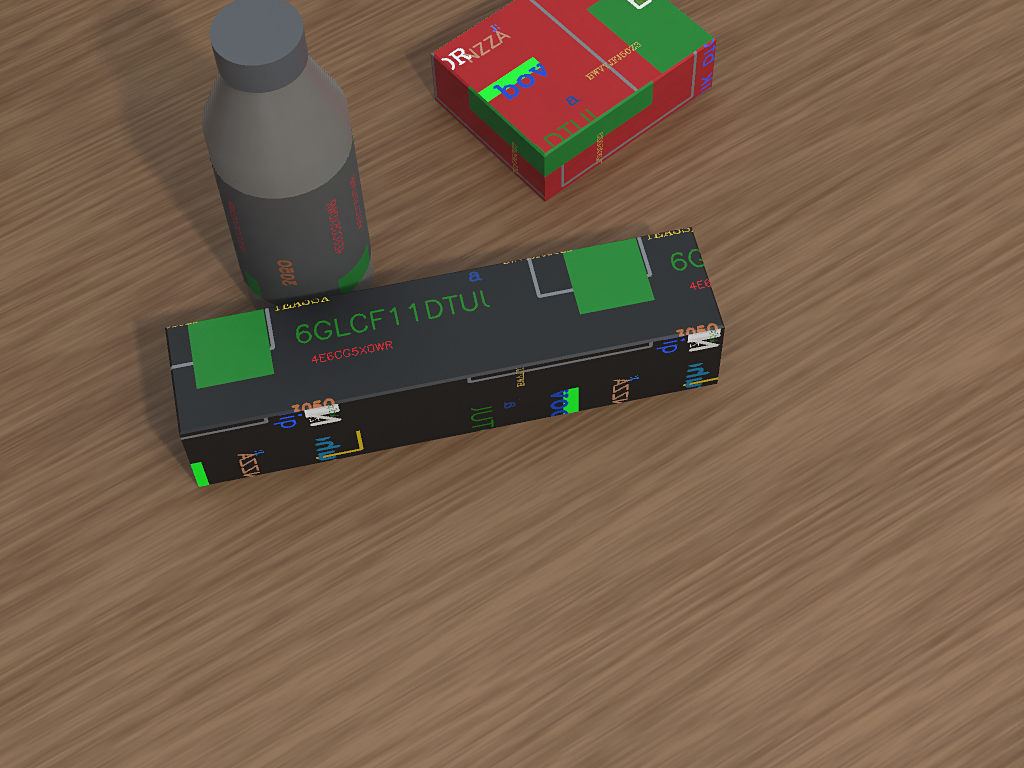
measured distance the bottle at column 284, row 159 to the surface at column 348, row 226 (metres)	0.053
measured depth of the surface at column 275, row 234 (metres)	0.624
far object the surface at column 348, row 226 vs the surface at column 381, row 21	surface at column 381, row 21
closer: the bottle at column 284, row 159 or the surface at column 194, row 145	bottle at column 284, row 159
